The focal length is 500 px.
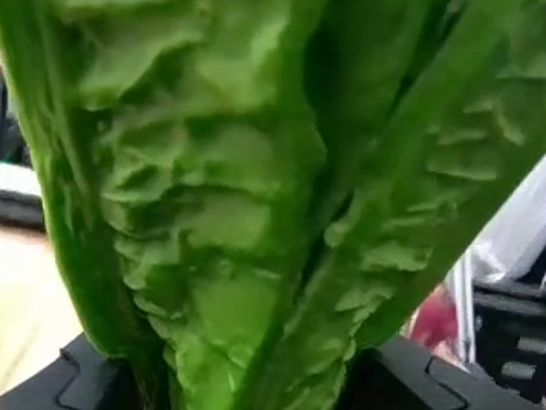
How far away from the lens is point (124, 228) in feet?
0.193

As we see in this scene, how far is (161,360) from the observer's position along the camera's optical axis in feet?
0.248

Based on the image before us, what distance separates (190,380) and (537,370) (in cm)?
76.3

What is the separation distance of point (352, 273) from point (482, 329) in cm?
68.7

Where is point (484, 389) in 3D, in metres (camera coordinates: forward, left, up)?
(0.069, -0.028, -0.024)

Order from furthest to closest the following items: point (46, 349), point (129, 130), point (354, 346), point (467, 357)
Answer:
point (467, 357) → point (46, 349) → point (354, 346) → point (129, 130)

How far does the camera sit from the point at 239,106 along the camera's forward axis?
51 millimetres

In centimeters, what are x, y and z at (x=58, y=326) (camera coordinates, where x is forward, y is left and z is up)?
(40.7, 18.7, -10.7)

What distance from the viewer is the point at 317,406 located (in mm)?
77

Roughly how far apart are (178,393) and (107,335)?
0.015m

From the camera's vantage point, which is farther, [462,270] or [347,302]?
[462,270]

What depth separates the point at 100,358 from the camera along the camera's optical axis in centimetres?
6.8

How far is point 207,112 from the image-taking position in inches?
2.02

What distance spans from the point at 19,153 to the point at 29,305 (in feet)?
5.062

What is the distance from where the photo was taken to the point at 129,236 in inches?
2.36

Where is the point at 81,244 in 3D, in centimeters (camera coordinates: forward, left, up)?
(6.1, 2.5, -0.5)

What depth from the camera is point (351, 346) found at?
74 mm

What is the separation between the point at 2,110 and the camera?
5.125ft

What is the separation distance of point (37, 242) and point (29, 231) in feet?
0.085

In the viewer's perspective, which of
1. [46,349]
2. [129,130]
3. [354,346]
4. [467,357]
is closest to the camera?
[129,130]

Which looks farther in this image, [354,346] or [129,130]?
[354,346]

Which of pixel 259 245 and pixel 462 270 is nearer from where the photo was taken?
pixel 259 245
